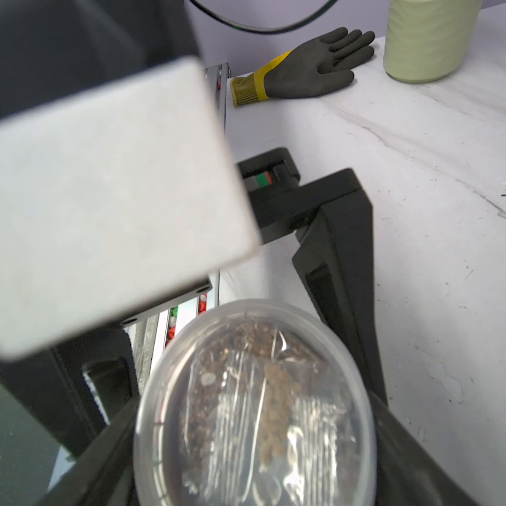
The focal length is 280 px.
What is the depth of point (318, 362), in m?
0.088
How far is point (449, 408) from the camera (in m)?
0.188
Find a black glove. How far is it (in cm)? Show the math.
Location: (312, 71)
Edge pixels: (233, 102), (369, 46)
Apparent size = √((369 - 233)² + (102 - 46)²) = 147 px
Physical size ≈ 22.7 cm
Depth = focal length × physical size / apparent size = 280 × 22.7 / 147 = 43.2 cm
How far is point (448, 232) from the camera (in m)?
0.256
